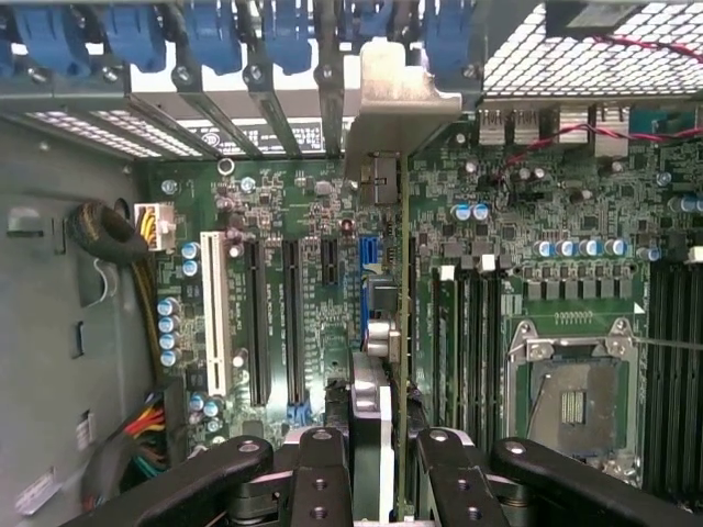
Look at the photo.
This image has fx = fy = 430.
I want to know how far the point at (60, 227) is from the camera. Give it in mm. No need to be exact. Answer: The depth of the point at (60, 227) is 167 millimeters.
What's the camera's distance to the point at (254, 345)? Give it in mm. No need to be exact. Answer: The camera sees the point at (254, 345) at a depth of 235 millimeters.
Tell me which of the point at (231, 480) and the point at (156, 368) sits nearer to the lens. Answer: In the depth comparison of the point at (231, 480) and the point at (156, 368), the closer one is the point at (231, 480).
So which is further, the point at (502, 293) or the point at (109, 354)? Answer: Between the point at (502, 293) and the point at (109, 354), the one lying at greater depth is the point at (502, 293).
Give me the depth of the point at (510, 384). Give it in mm. No need to be exact. Answer: The z-distance from the camera to the point at (510, 384) is 243 millimeters.
For the log: distance between the point at (109, 354) and the point at (231, 480)? Give it in mm. No need to be exact. Answer: From the point at (109, 354) to the point at (231, 480) it is 140 millimeters.
